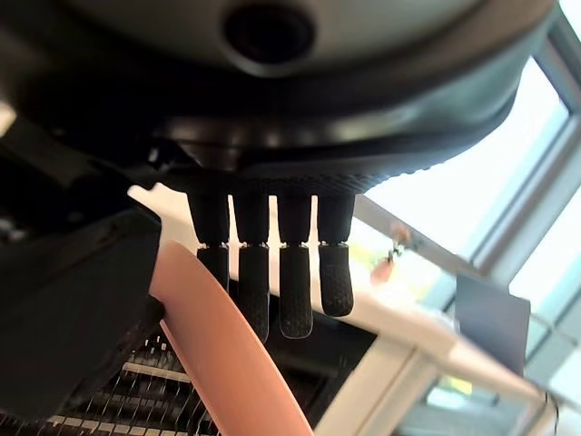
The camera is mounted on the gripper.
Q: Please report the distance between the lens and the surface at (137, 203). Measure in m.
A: 0.066 m.
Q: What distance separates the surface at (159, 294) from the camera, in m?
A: 0.101 m.
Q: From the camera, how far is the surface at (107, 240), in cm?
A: 6.0 cm.
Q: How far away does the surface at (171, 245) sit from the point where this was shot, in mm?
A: 101 mm.
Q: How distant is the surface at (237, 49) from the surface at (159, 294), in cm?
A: 8.7 cm.
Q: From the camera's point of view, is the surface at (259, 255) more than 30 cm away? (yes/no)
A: No.
